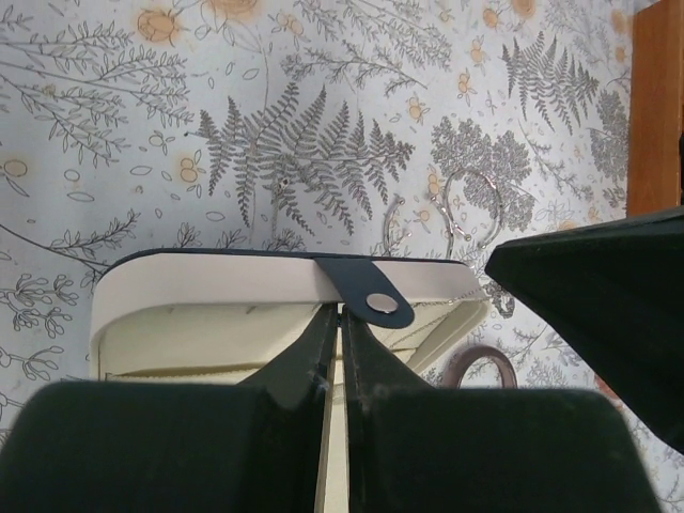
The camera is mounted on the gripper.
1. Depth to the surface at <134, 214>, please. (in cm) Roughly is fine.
22 cm
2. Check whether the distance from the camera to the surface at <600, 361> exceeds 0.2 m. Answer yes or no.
no
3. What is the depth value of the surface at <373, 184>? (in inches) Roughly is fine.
12 in
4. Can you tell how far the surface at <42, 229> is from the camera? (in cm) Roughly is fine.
20 cm
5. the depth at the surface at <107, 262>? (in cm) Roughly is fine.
21 cm
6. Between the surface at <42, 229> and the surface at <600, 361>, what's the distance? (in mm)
241 mm
